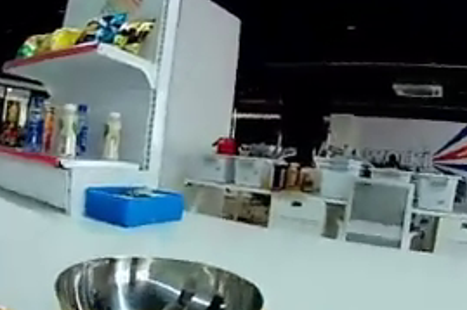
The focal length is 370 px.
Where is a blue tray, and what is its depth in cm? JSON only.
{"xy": [120, 205], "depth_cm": 99.2}
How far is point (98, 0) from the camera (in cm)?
155.6
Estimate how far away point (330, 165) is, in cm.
235.4
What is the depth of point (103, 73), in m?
1.292
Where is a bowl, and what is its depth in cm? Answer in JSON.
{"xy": [205, 303], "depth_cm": 36.0}
